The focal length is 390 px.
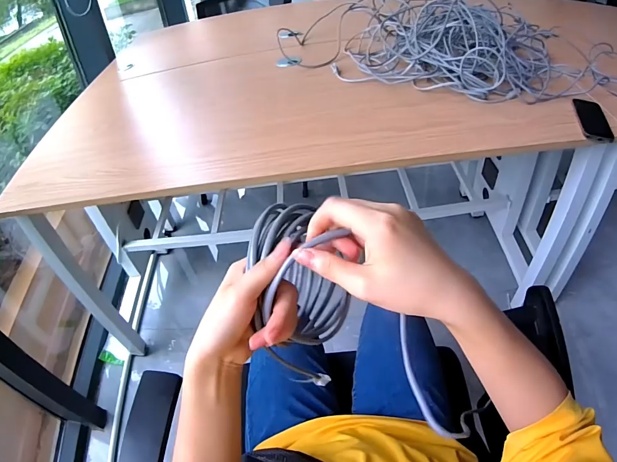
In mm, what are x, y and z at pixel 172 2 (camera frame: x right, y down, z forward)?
(-914, -1513, 2133)

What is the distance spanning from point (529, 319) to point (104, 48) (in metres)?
1.578

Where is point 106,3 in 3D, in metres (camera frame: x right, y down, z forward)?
(-4.002, -4.387, 5.842)

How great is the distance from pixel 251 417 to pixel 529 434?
1.457ft

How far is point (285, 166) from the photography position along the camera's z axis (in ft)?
2.106

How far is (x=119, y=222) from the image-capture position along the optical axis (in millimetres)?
1131

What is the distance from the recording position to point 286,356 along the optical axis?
0.635 metres

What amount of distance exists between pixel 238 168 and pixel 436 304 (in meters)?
0.481

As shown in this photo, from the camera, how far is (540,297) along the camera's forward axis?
536 millimetres

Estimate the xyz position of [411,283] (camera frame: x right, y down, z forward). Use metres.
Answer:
(0.066, 0.035, 0.240)

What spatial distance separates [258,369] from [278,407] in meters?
0.083

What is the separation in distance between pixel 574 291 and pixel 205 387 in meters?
1.377

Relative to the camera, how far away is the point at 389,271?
24.1cm

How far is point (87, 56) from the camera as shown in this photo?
1.217 m

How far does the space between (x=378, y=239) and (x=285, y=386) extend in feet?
1.421

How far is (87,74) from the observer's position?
1.271 m

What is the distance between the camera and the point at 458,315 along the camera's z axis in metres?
0.242

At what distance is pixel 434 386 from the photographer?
0.560 metres
